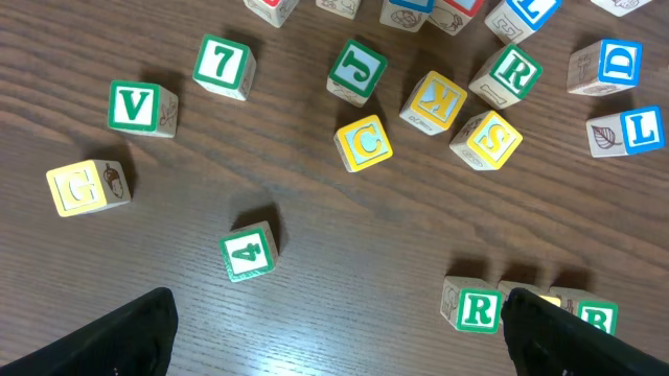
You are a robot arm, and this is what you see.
the yellow block located at [361, 139] z-depth (inches) ... 8.7
the yellow block located at [361, 139] - width (inches) ... 1.2
